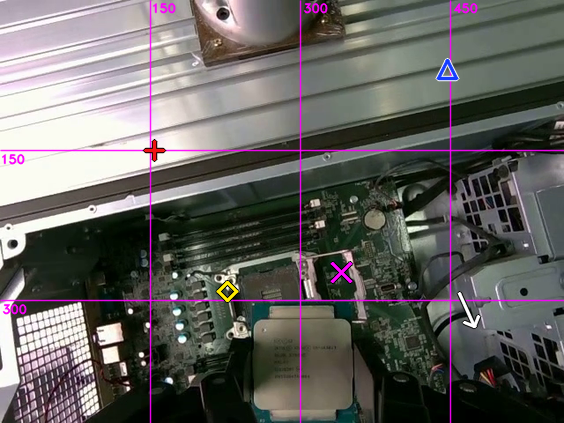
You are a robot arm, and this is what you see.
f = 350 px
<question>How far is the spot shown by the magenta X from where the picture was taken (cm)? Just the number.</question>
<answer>34.0</answer>
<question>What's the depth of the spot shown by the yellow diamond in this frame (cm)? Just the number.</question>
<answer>33.5</answer>
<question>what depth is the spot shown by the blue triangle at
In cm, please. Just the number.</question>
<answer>37.9</answer>
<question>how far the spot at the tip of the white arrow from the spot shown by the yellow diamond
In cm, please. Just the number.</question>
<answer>24.7</answer>
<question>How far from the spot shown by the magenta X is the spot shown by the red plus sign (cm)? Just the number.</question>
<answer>24.0</answer>
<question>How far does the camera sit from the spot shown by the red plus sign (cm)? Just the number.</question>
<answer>38.1</answer>
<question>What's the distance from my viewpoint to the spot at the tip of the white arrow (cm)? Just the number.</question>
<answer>34.4</answer>
